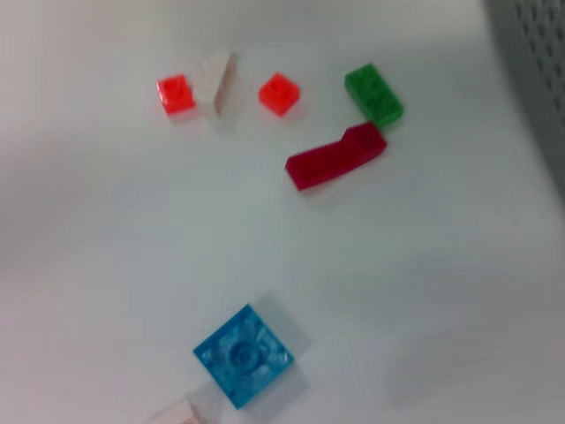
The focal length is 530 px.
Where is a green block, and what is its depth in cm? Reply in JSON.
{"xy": [372, 93], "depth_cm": 26.1}
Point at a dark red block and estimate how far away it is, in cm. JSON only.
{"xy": [311, 168], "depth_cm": 24.8}
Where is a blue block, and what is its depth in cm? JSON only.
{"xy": [244, 357], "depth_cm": 21.8}
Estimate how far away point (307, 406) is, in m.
0.22
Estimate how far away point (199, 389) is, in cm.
22.3
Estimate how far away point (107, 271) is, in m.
0.24
